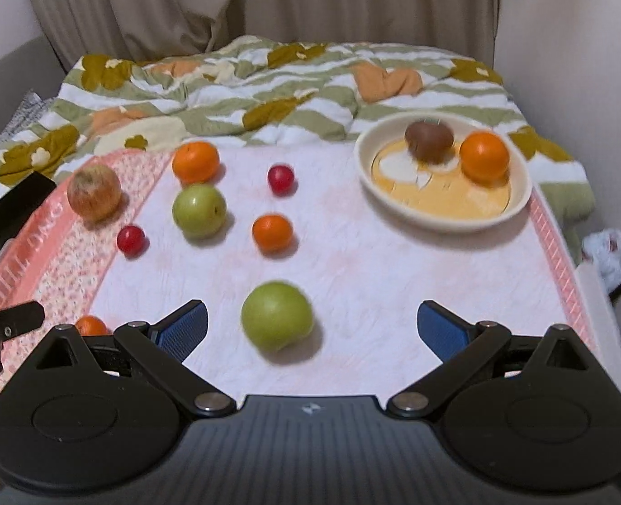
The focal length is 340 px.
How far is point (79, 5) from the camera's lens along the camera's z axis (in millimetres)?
981

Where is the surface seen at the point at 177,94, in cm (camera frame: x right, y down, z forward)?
(-42.7, -49.7, 93.7)

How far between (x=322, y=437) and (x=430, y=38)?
1.607 meters

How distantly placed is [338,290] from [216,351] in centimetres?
11.3

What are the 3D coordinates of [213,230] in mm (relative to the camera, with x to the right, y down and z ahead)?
(-94, -21, 320)

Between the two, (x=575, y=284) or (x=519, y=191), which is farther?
(x=519, y=191)

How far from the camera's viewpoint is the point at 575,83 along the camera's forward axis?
2.042 feet

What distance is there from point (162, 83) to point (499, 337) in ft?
3.943

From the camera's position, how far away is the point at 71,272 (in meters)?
0.319

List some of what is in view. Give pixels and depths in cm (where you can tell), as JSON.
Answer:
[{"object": "green apple", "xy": [277, 315], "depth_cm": 22.3}, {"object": "orange", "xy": [484, 157], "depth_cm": 31.3}, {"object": "reddish apple", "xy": [94, 192], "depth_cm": 32.9}, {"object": "white wall", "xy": [599, 81]}, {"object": "cream plate", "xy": [443, 217]}, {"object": "white bag", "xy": [609, 249]}]

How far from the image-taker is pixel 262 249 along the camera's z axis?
0.317 meters

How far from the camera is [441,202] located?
1.078 feet

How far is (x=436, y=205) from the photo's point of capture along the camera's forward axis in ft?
1.069

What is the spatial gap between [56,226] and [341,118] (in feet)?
2.120

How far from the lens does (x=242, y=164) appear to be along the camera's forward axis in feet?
1.335

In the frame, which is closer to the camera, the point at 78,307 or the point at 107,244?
the point at 78,307

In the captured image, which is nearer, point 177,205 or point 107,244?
point 177,205

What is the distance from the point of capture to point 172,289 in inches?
11.67
